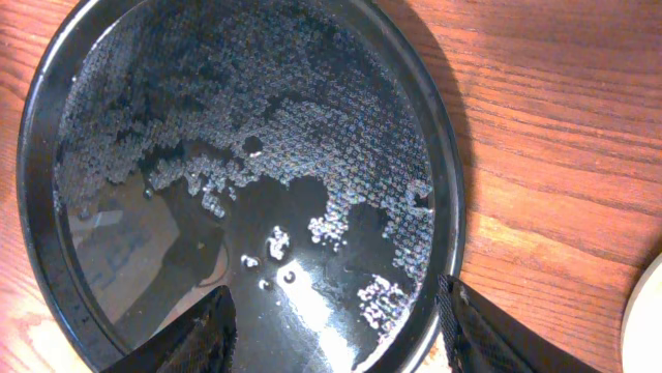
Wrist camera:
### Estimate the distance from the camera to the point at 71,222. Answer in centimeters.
Its depth is about 30.0 cm.

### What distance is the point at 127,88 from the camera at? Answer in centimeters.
About 26.9 cm.

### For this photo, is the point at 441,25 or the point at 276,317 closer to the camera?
The point at 441,25, by the look of it.

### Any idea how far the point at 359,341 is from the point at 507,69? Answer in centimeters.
Close to 19.9 cm.

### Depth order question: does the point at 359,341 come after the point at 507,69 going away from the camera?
yes

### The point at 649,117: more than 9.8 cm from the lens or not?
yes

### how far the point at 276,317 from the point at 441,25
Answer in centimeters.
I get 22.9 cm.

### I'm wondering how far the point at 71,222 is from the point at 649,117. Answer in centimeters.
Around 42.8 cm.

